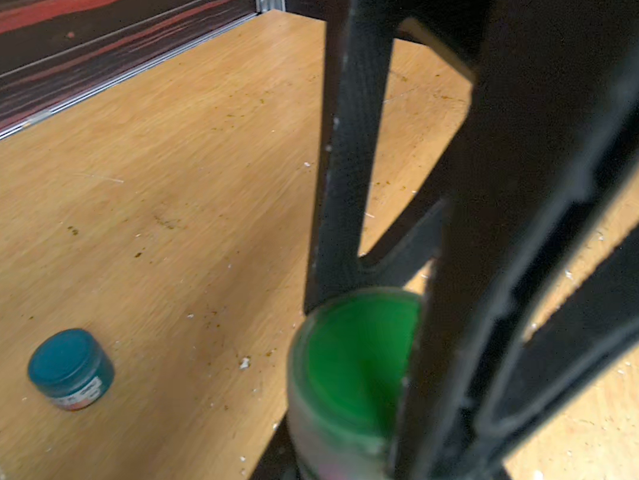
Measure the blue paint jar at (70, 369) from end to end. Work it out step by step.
True size ≈ 4.4 cm
Endpoints: (45, 340), (97, 399)
Apparent size = sqrt((97 - 45)^2 + (399 - 340)^2) = 79 px
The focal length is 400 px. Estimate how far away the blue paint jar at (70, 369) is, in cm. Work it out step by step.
Depth = focal length * true size / apparent size = 400 * 4.4 / 79 = 22.3 cm
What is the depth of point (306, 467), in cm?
6.9
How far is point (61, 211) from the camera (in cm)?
35.4
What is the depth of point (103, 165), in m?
0.401
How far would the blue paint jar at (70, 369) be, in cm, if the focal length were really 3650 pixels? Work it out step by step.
Depth = focal length * true size / apparent size = 3650 * 4.4 / 79 = 203.3 cm
